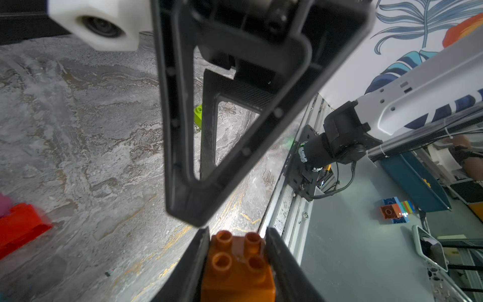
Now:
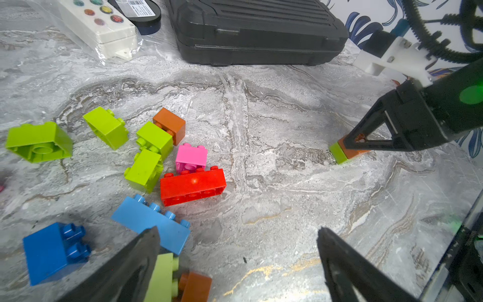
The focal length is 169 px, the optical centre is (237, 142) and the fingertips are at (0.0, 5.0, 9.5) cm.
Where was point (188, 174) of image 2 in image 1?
out of view
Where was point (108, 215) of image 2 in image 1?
out of view
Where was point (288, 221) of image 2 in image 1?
[154, 208]
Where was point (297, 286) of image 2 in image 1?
[171, 259]
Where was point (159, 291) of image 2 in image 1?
out of view
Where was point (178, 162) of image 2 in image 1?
out of view
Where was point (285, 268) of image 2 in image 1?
[157, 252]
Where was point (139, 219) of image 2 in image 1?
out of view
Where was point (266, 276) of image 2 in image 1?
[137, 272]
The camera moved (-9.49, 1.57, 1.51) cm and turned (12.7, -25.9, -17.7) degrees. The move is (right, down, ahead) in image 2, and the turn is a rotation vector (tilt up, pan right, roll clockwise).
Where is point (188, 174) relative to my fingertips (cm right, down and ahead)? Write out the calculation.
Same point in image 1: out of view, so can't triangulate
Depth ≈ 17.8 cm
Right of the camera ≈ -5.2 cm
Down from the camera ≈ 3.1 cm
Offset = (right, down, depth) − fingertips = (-5.2, 3.1, 17.8) − (0.0, 5.0, 9.5) = (-5.2, -1.9, 8.3) cm
Between the fingers? no
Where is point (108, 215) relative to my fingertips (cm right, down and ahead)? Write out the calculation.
Same point in image 1: out of view, so can't triangulate
Depth ≈ 16.5 cm
Right of the camera ≈ -12.7 cm
Down from the camera ≈ 6.6 cm
Offset = (right, down, depth) − fingertips = (-12.7, 6.6, 16.5) − (0.0, 5.0, 9.5) = (-12.7, 1.6, 7.0) cm
Between the fingers? no
